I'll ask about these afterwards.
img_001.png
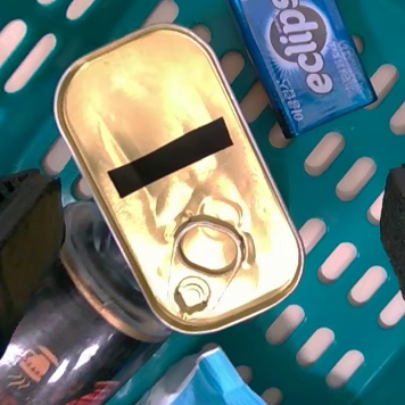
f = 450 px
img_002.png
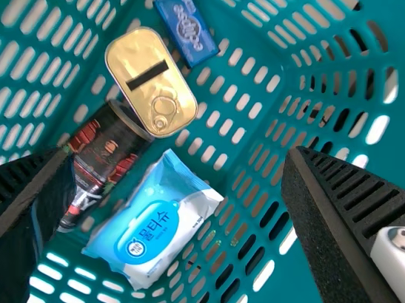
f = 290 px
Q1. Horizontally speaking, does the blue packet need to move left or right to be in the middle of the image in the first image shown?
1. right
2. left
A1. 2. left

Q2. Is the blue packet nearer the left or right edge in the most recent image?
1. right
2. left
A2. 2. left

